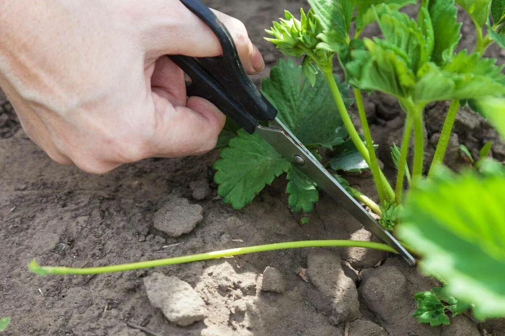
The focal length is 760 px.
Sanity check: how long is the small stone seen at [333, 284] really? -> About 3.7 cm
Depth comparison between the green leaf seen at [306, 105] and the small stone seen at [333, 284]: which is farther? -> The green leaf
Please estimate the real-world length of the scissor blade seen at [325, 181], taking its longest visible dimension. -> About 10.0 cm
I need the length of the green stem seen at [200, 257]. -> About 16.6 cm
